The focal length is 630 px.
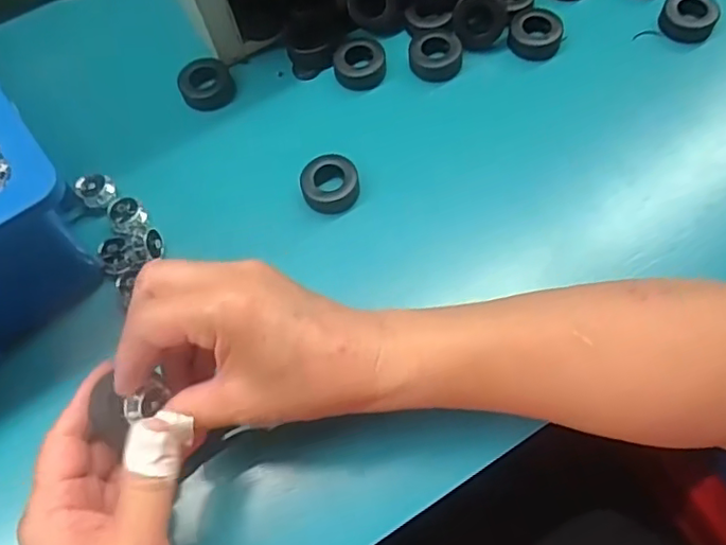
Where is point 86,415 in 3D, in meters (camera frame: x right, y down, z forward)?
(-0.135, 0.070, 0.306)

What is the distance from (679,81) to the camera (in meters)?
0.46

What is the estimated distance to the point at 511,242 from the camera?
40.6 cm

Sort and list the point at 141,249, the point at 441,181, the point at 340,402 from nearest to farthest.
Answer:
1. the point at 340,402
2. the point at 141,249
3. the point at 441,181

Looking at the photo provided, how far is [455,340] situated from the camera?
29.5 cm

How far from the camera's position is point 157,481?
10.92 inches

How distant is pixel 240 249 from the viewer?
0.41 metres

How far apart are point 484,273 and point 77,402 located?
24.5cm

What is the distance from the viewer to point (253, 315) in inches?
10.80

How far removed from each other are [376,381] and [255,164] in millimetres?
221

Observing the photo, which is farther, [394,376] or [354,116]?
[354,116]

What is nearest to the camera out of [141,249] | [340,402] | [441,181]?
[340,402]

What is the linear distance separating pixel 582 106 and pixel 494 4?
9.8cm

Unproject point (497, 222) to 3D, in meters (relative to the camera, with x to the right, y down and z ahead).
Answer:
(0.089, -0.033, 0.413)

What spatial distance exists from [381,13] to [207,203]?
20.2 centimetres

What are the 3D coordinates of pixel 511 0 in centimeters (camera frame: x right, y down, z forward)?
(11.8, -21.5, 49.9)

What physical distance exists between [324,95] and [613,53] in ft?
0.73

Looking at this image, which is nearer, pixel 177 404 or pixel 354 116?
pixel 177 404

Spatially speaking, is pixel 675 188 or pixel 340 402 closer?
pixel 340 402

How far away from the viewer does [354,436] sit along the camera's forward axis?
1.238ft

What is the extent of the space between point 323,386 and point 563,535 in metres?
0.31

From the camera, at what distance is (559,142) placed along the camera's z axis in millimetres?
440

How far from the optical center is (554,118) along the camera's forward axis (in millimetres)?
454
